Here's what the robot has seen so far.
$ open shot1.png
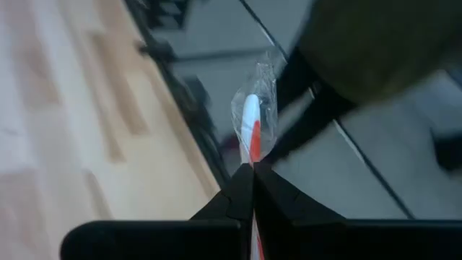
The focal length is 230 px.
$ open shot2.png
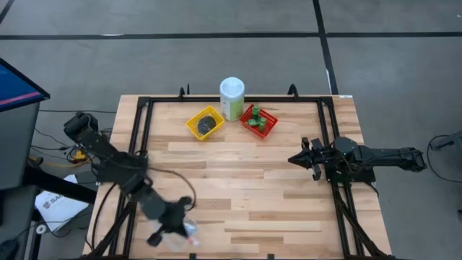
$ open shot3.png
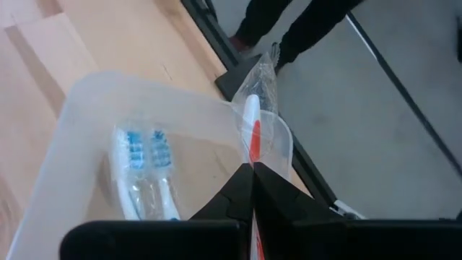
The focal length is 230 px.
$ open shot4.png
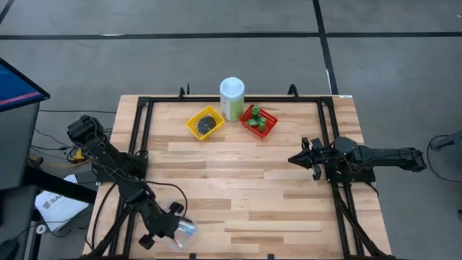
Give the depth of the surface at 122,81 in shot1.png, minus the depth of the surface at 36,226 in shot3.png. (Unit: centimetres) 20.5 cm
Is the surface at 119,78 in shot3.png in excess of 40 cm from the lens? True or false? False
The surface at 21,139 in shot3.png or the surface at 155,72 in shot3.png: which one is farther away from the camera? The surface at 155,72 in shot3.png
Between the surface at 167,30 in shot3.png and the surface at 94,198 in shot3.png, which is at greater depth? The surface at 167,30 in shot3.png
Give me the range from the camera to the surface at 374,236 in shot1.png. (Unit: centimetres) 3.5 cm
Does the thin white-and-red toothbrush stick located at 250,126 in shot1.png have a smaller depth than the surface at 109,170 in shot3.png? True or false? True
